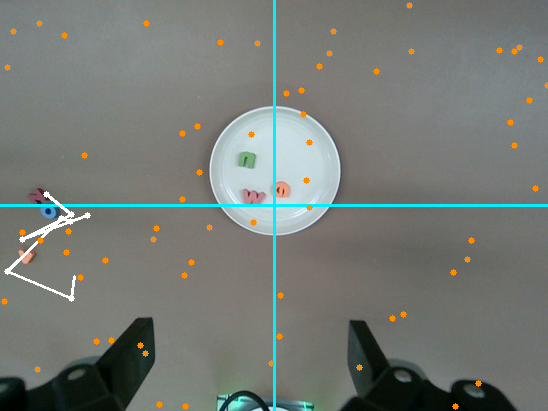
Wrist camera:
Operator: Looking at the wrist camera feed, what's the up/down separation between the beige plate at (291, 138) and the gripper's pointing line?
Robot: 124 millimeters up
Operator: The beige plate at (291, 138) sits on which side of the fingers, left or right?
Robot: Right
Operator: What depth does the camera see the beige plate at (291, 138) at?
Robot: Approximately 506 millimeters
